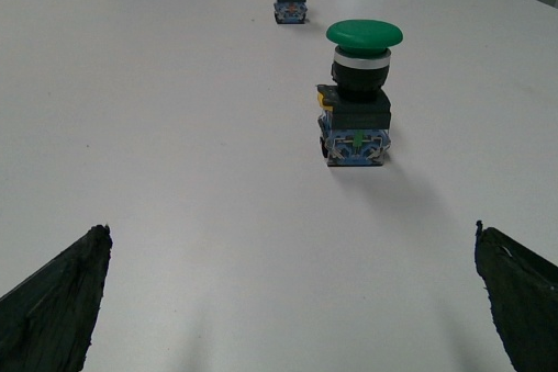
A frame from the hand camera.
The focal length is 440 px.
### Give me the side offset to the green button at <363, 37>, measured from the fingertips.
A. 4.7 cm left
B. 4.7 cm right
B.

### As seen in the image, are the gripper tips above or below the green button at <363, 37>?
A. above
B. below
B.

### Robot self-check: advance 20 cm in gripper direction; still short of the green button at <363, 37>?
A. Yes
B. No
B.

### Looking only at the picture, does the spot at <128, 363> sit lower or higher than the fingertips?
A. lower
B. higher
A.

